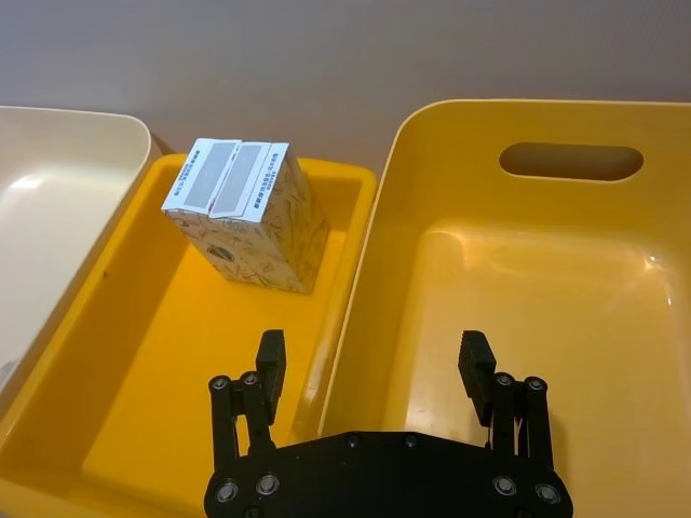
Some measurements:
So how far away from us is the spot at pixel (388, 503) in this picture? about 10.3cm
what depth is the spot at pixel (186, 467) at about 28.1cm
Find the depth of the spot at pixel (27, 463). about 24.8cm
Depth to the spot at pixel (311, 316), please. about 31.7cm
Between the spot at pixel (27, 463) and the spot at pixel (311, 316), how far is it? about 19.2cm
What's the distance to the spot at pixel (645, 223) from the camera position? about 28.7cm
